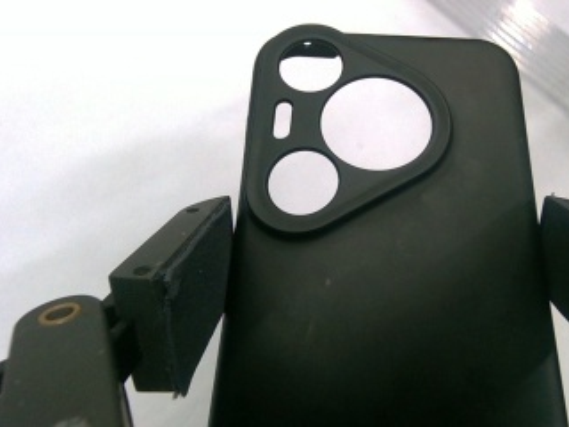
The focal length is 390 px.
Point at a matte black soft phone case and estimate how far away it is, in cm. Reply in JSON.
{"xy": [388, 331], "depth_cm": 8.6}
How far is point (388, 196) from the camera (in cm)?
9.5
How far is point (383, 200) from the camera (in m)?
0.09
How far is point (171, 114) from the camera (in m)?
0.22
